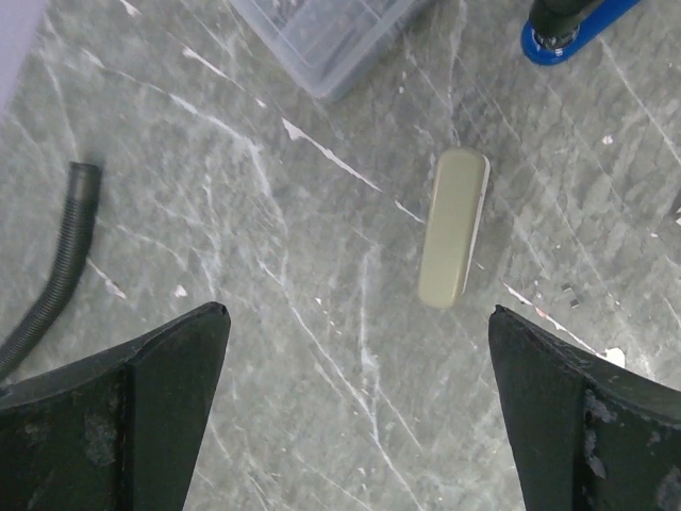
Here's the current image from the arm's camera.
From this vantage point, how far off is the point at [583, 235]?
[A] 0.46m
[B] 0.30m
[C] 0.19m
[D] 0.71m
=> [B]
From this vantage point, how far off is the point at [260, 415]?
[A] 1.91m
[B] 0.19m
[C] 0.88m
[D] 0.41m
=> [D]
From this vantage point, how far off is the point at [118, 418]?
[A] 0.14m
[B] 0.06m
[C] 0.09m
=> [C]
From this vantage point, how far off is the point at [590, 114]?
[A] 0.16m
[B] 0.98m
[C] 0.29m
[D] 0.53m
=> [C]
From this vantage point, how far off is the point at [181, 164]?
[A] 0.18m
[B] 0.27m
[C] 0.41m
=> [C]
From this vantage point, how far off is the point at [297, 419]?
[A] 0.56m
[B] 0.27m
[C] 0.39m
=> [C]
What's the z-distance of the point at [56, 313] from the camera?
[A] 0.48m
[B] 0.75m
=> [A]
Tell me the distance between the point at [118, 418] and the point at [181, 164].
[A] 0.18m
[B] 0.09m
[C] 0.35m
[D] 0.71m
=> [C]
